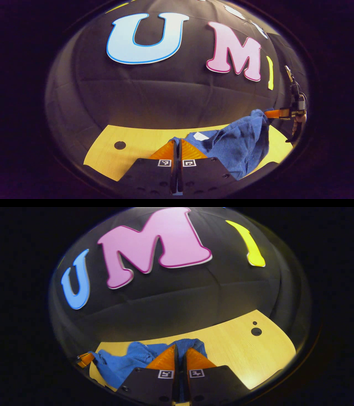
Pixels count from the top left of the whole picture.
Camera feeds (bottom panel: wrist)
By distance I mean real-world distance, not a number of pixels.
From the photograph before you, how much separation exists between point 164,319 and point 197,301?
172mm

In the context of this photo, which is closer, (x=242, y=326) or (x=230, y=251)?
(x=230, y=251)

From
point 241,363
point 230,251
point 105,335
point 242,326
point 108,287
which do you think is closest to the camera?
point 241,363

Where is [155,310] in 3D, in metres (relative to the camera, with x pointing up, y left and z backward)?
(-0.008, 0.091, -0.359)

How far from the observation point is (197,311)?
1.237 feet

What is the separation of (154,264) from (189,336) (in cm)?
37.7

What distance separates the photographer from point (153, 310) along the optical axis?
359mm

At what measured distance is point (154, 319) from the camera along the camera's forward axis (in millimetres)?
383

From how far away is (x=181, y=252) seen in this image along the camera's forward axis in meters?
0.24

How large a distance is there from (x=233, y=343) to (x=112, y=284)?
1.813ft

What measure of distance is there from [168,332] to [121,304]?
27.5cm

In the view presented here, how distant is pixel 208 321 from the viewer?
414 mm

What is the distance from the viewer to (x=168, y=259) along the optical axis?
0.25m

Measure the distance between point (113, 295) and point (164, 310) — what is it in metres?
0.24

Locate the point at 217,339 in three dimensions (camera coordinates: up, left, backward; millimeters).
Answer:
(-149, -174, -333)

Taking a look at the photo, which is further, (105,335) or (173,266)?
(105,335)

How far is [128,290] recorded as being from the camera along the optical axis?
302 mm

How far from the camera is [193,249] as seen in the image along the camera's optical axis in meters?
0.23

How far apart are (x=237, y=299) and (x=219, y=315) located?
123mm

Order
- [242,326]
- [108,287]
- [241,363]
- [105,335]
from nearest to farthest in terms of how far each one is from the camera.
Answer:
[241,363]
[108,287]
[242,326]
[105,335]

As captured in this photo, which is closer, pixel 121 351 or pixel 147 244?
pixel 147 244

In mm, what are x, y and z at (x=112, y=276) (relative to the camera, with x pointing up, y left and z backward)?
(145, 255, -255)

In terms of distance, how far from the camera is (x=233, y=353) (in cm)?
23.7
